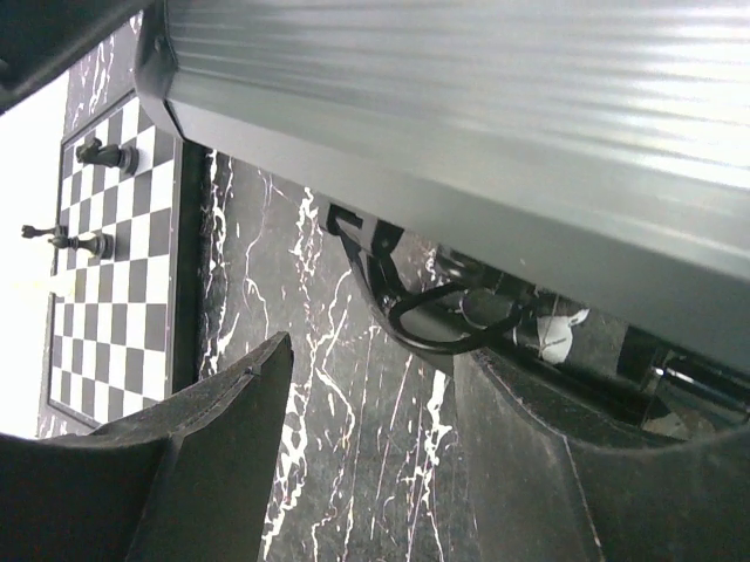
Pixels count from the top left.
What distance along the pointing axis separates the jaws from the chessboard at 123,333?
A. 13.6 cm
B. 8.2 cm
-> A
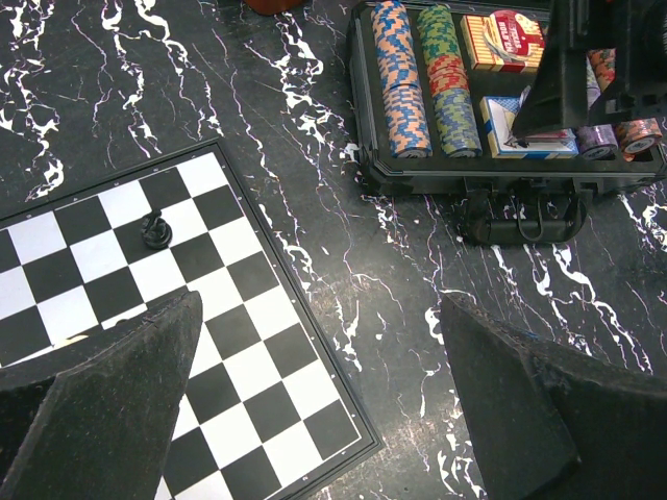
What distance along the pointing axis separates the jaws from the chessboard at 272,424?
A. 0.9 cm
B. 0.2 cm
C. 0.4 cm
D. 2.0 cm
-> D
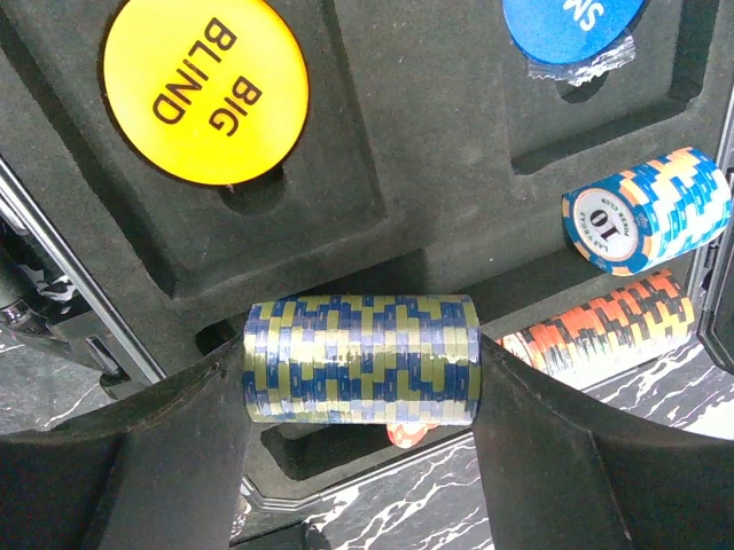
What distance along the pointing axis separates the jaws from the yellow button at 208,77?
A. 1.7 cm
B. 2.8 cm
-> B
